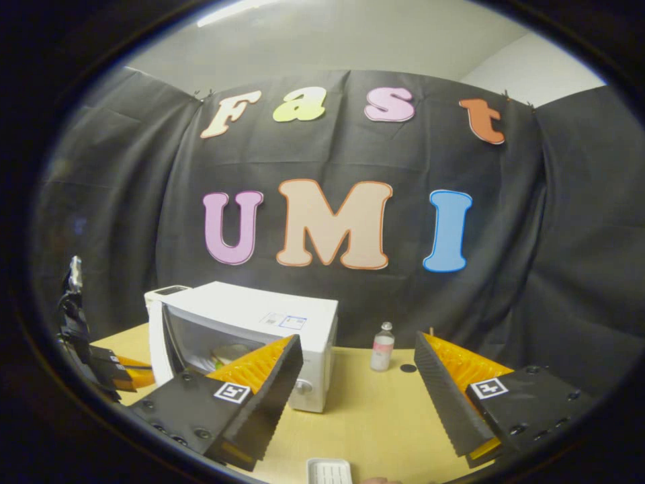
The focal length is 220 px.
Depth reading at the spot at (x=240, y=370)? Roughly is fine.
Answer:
Roughly 4 in.
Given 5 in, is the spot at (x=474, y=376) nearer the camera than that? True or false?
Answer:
true
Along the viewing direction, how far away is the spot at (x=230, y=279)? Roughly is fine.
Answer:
About 30 in.
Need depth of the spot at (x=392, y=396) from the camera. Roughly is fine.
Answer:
16 in, roughly.
